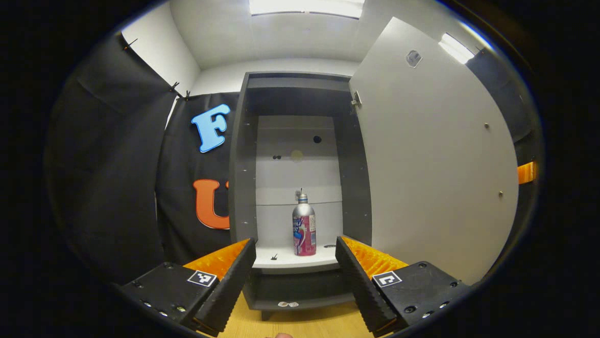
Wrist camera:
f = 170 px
- Of the surface at (188, 136) and the silver-and-pink metal bottle at pixel (304, 231), which one is farther from the camera?
- the surface at (188, 136)
- Can you tell me whether the surface at (392, 136) or the surface at (241, 148) is closer to the camera?
- the surface at (392, 136)
- Depth estimate for the surface at (404, 170), please. In inches, please.
- 10.9 in
- From where the camera is, is the surface at (232, 215) the more distant one compared to the surface at (370, 181)?
- no
- Range to the surface at (276, 68)? In inches, please.
- 59.3 in
- How far is the silver-and-pink metal bottle at pixel (304, 231) to the surface at (188, 136)? In inches, please.
- 37.4 in
